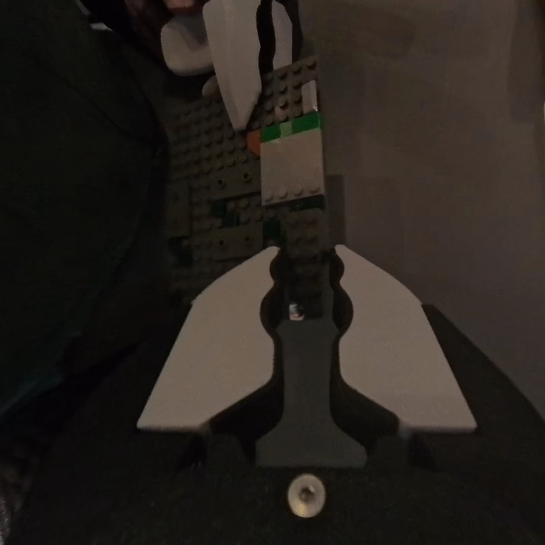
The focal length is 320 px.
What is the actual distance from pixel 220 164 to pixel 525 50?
229 mm

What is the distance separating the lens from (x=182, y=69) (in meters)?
0.18

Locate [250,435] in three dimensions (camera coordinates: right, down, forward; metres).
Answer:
(-0.004, 0.037, 0.073)

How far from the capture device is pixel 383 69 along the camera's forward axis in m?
0.23

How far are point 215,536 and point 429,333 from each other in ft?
0.21

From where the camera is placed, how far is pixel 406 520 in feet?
0.15

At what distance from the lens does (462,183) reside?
0.671ft

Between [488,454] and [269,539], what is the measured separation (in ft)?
0.13

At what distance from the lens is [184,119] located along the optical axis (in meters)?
0.19

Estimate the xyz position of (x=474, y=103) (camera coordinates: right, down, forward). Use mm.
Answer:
(144, -119, 209)

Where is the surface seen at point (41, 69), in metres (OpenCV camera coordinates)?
(-0.127, -0.114, 0.196)

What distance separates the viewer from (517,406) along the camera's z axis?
6.1cm

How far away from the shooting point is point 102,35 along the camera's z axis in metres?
0.30

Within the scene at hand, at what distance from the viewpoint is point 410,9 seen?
0.23 m

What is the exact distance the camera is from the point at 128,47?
29.5 cm
